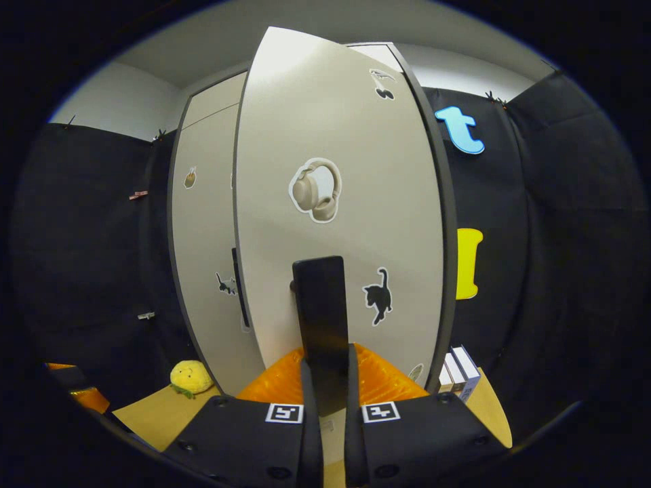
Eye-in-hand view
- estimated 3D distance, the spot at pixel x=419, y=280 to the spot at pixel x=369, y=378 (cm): 9
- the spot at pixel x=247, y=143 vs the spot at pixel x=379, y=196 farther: spot at pixel x=379, y=196
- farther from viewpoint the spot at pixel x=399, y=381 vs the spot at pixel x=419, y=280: spot at pixel x=419, y=280
